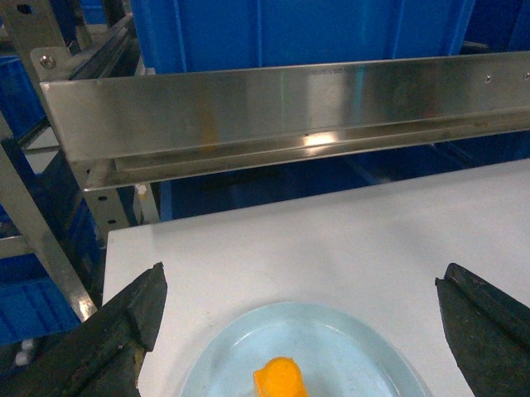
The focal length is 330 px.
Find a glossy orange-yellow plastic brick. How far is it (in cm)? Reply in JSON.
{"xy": [278, 380], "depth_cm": 21.3}
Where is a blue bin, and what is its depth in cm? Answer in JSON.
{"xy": [185, 35], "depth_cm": 27.8}
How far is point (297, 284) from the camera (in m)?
0.342
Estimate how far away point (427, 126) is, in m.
0.403
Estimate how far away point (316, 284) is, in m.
0.343
